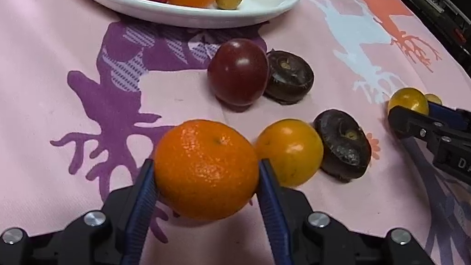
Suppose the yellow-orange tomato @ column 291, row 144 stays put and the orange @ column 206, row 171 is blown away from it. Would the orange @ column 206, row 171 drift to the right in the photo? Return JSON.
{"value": "no"}
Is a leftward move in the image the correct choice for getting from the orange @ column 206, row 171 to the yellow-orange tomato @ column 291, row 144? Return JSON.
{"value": "no"}
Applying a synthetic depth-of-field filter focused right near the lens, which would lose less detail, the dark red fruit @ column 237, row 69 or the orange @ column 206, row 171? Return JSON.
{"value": "the orange"}
